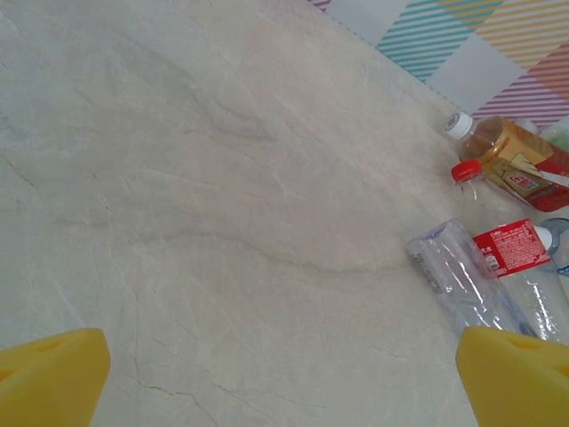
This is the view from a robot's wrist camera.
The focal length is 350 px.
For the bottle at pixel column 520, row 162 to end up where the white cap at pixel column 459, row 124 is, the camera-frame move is 7 cm left, 4 cm up and 0 cm forward.
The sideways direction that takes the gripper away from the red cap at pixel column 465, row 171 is left.
